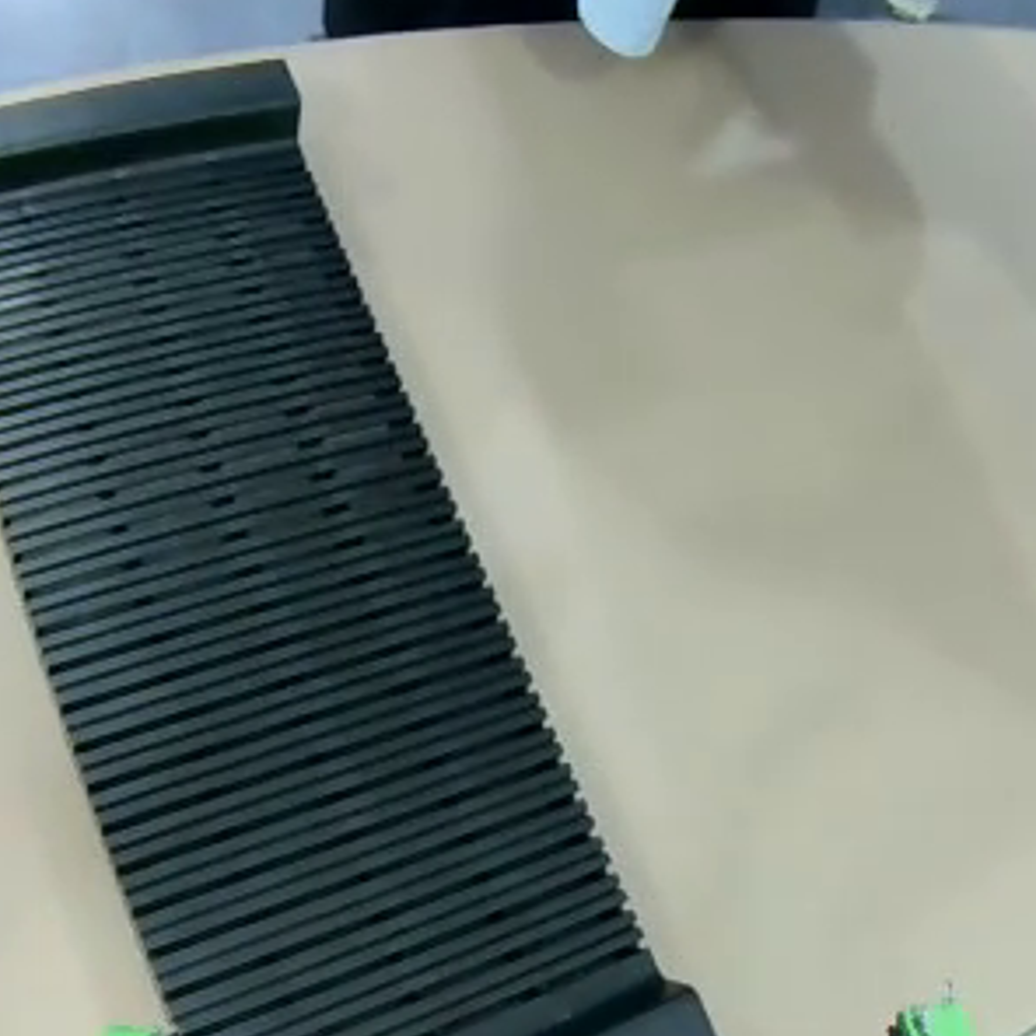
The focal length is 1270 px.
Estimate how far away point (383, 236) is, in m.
0.58
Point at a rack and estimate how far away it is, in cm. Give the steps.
Position in the image: (299, 645)
Edge pixels: (62, 714), (465, 535)
Apparent size = √((465 - 62)² + (714 - 535)²) = 441 px
Actual size ≈ 17.6 cm
Distance = focal length · actual size / apparent size = 1270 · 17.6 / 441 = 50.7 cm
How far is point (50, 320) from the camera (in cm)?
48.6
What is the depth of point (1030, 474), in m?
0.67
